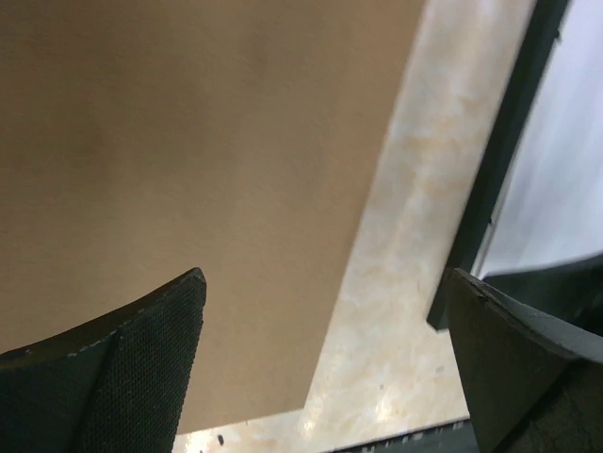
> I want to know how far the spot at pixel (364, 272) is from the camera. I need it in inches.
11.0
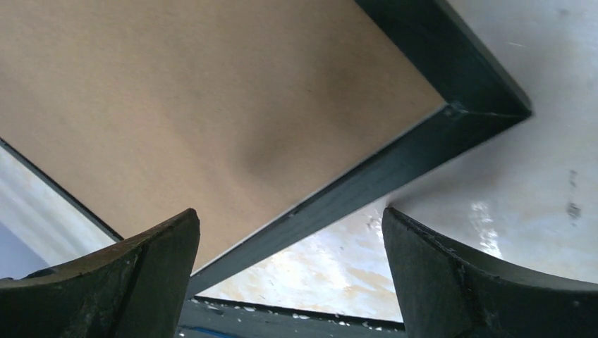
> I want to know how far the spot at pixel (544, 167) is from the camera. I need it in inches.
4.2
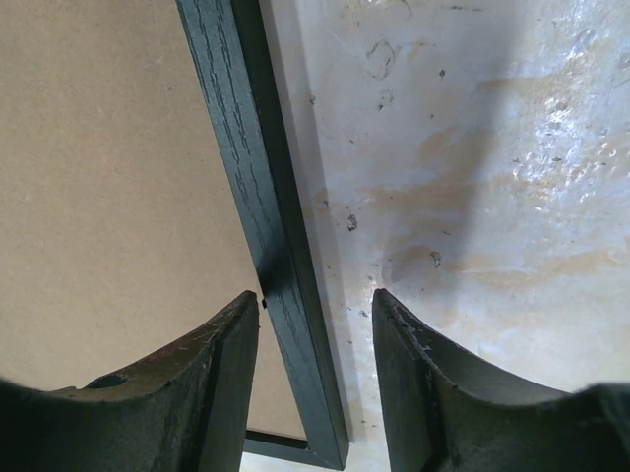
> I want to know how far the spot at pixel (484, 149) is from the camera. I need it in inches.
4.5
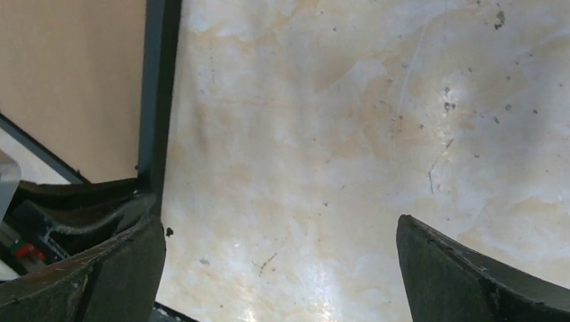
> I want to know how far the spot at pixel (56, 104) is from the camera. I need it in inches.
14.0
